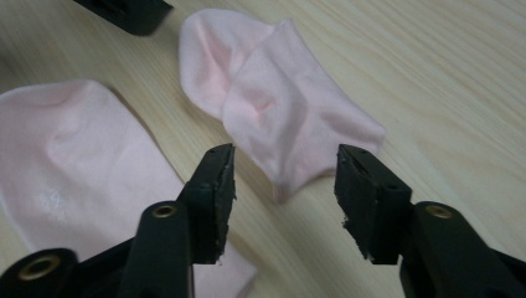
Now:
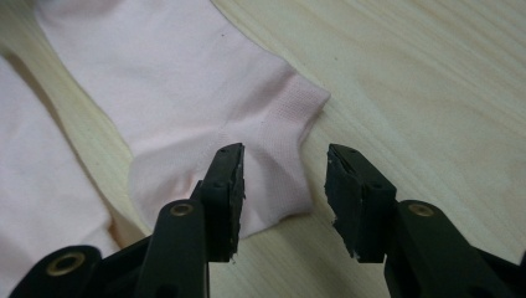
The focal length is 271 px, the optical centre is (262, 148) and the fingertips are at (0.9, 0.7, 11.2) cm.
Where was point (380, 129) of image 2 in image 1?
[434, 182]
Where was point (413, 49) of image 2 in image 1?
[460, 119]
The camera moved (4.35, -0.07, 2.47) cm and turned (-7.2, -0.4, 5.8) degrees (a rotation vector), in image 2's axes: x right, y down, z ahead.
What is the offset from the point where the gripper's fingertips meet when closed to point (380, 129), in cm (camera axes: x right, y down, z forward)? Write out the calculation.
Same point in image 1: (434, 182)
Lens distortion: small
Without the rotation = (434, 182) rotated by (7.2, 0.4, -5.8) degrees = (437, 130)
Parallax in x = 437 - 380 = 57 px
Pixels from centre = 437 - 262 = 175 px
Depth = (focal length * move right - pixels from centre * move ahead) / parallax = (271 * 4.35 - 175 * 2.47) / 57 = (1178.85 - 432.25) / 57 = 746.6 / 57 = 13.1 cm
Right of the camera = (x - centre x) * depth / focal length = (380 - 262) * 13.1 / 271 = 5.7 cm
Down from the camera = (y - centre y) * depth / focal length = (129 - 148) * 13.1 / 271 = -0.9 cm
Offset = (right, down, depth) - fingertips = (5.7, -0.9, 13.1) - (0.9, 0.7, 11.2) = (4.8, -1.6, 1.9) cm
Between the fingers? no
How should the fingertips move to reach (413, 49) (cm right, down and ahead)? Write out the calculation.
Same point in image 1: (460, 119)
Lens distortion: small
Without the rotation = (460, 119) rotated by (7.2, 0.4, -5.8) degrees = (462, 63)
Parallax in x = 462 - 413 = 49 px
Pixels from centre = 462 - 262 = 200 px
Depth = (focal length * move right - pixels from centre * move ahead) / parallax = (271 * 4.35 - 200 * 2.47) / 49 = (1178.85 - 494) / 49 = 684.85 / 49 = 14.0 cm
Right of the camera = (x - centre x) * depth / focal length = (413 - 262) * 14.0 / 271 = 7.8 cm
Down from the camera = (y - centre y) * depth / focal length = (49 - 148) * 14.0 / 271 = -5.1 cm
Offset = (right, down, depth) - fingertips = (7.8, -5.1, 14.0) - (0.9, 0.7, 11.2) = (6.9, -5.8, 2.8) cm
Between the fingers? no
